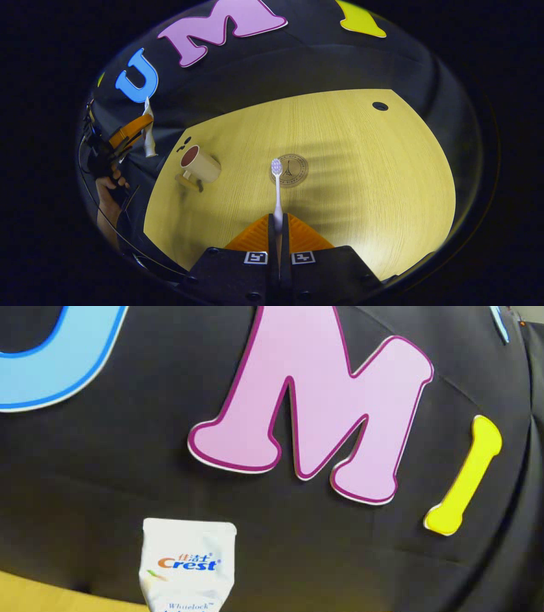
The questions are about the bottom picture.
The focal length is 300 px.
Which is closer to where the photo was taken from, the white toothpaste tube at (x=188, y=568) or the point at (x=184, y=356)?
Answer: The white toothpaste tube at (x=188, y=568).
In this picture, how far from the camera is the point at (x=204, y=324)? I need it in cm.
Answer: 29.5 cm.
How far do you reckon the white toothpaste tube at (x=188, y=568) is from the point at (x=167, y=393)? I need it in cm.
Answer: 23.7 cm.
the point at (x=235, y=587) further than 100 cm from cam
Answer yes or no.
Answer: No.
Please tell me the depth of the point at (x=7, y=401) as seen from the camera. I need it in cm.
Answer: 22.2 cm.
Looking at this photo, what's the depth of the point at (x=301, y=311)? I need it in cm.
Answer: 33.1 cm.
